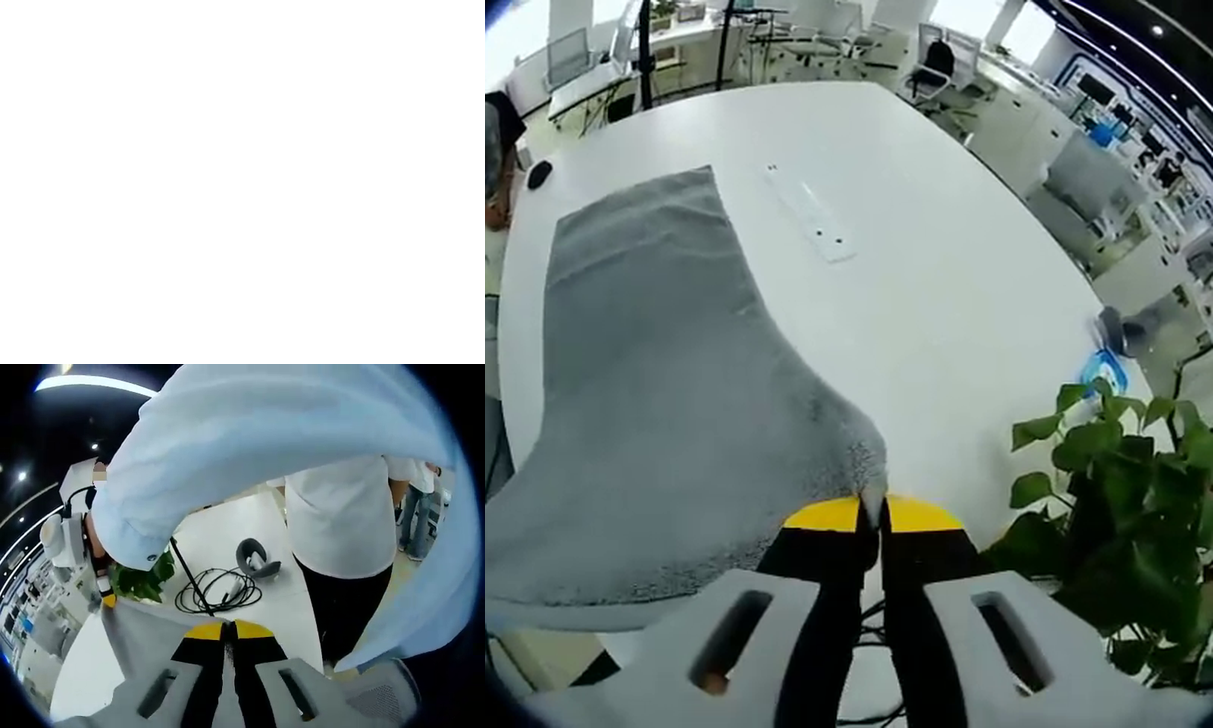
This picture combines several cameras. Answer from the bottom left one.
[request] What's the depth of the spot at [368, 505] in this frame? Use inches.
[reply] About 9.2 in
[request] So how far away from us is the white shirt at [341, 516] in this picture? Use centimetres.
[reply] About 27.9 cm
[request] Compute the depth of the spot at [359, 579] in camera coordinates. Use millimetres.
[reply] About 339 mm
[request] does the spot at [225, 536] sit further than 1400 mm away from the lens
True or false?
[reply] False
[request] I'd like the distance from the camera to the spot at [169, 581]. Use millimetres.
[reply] About 679 mm
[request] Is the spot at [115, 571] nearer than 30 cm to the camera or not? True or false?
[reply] False
